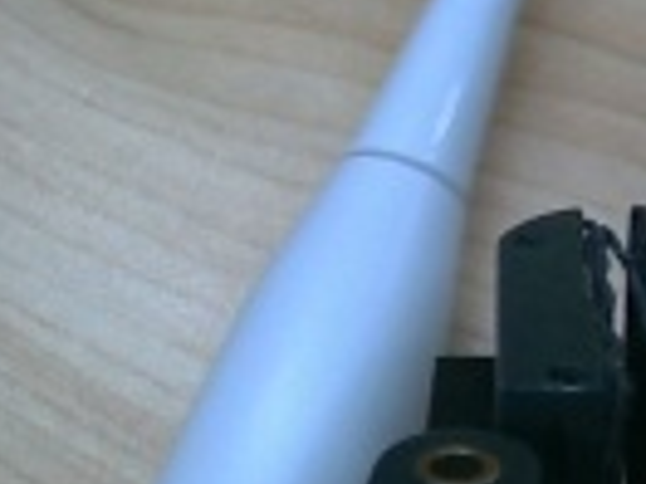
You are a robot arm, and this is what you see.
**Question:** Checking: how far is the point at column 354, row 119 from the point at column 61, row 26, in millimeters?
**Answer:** 48 mm.

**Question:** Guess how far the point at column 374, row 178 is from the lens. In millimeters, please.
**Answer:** 133 mm.

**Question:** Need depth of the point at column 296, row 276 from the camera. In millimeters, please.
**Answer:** 129 mm.

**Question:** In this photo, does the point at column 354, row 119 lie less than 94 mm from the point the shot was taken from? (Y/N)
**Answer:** N.

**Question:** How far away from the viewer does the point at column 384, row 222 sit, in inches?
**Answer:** 5.1 in.

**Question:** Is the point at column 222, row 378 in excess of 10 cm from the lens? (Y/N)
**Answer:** Y.

